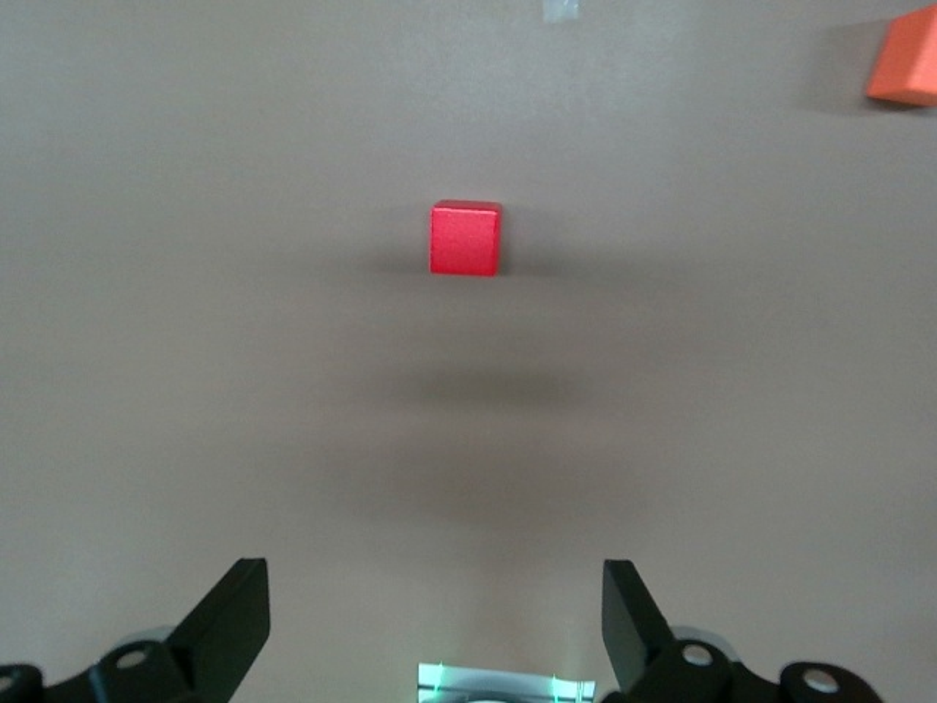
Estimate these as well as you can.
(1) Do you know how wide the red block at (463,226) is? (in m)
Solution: 0.049 meters, roughly.
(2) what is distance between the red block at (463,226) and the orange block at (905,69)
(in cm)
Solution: Approximately 30.1 centimeters.
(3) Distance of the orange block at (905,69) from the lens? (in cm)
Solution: The camera is 36.0 centimeters from the orange block at (905,69).
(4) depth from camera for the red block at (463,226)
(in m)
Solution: 0.406 meters, roughly.
